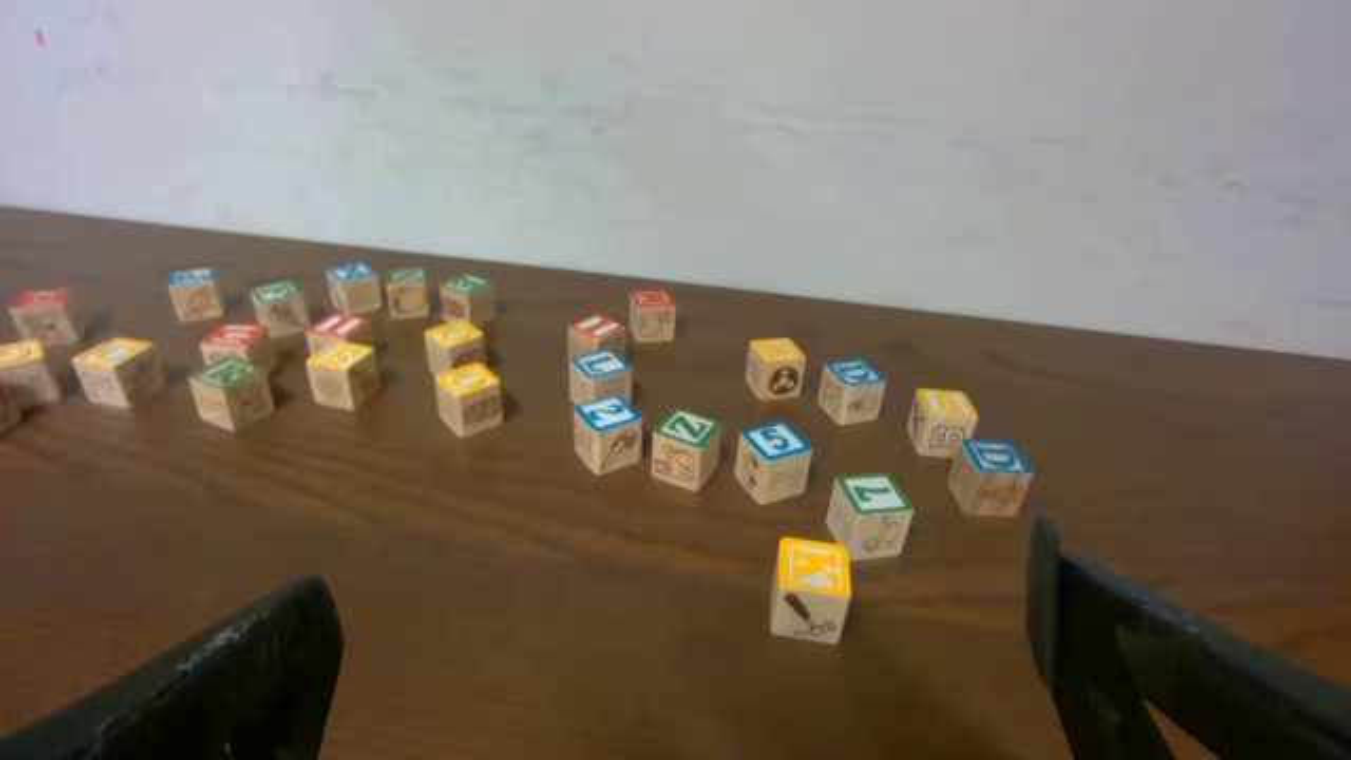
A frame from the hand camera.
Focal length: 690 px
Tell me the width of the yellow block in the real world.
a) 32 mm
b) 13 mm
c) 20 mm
a)
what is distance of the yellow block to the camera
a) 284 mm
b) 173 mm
a)
